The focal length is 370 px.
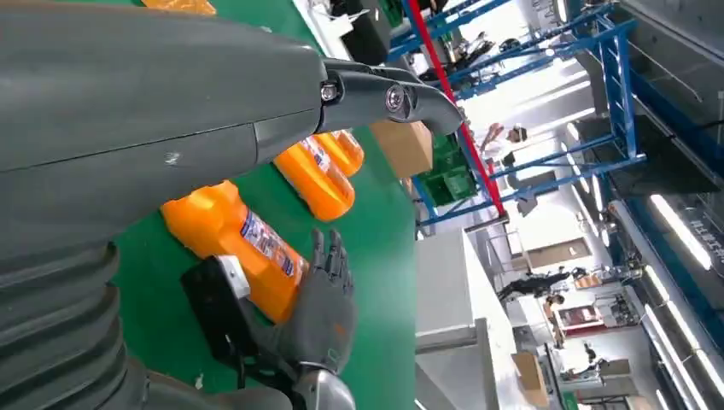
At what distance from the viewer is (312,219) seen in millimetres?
613

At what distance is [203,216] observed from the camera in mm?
352

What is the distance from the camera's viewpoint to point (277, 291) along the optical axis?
406 millimetres

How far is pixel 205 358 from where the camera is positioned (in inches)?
14.45

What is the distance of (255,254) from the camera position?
0.386m

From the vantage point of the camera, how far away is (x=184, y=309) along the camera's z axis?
14.31 inches
